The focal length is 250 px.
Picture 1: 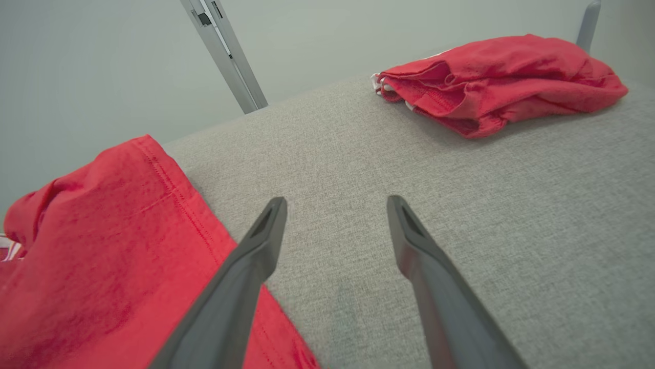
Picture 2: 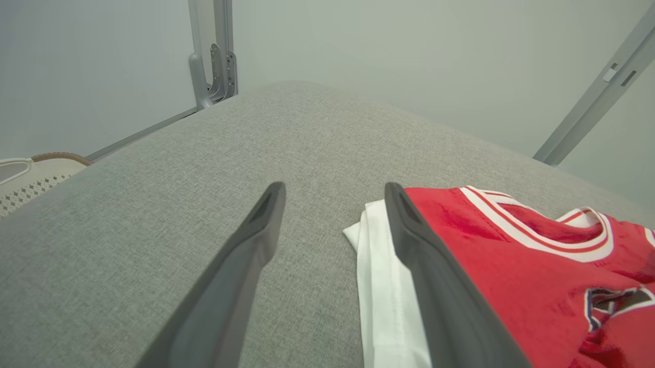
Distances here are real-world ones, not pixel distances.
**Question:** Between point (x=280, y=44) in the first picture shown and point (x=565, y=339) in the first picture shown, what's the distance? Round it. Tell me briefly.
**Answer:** Around 70 centimeters, point to point.

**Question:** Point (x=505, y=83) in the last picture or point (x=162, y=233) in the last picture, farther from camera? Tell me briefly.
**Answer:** point (x=505, y=83) in the last picture

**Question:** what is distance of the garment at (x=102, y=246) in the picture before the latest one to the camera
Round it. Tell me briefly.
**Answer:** Maybe 17 centimeters.

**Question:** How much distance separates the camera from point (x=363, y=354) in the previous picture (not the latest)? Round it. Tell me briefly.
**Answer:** 12 centimeters from the camera.

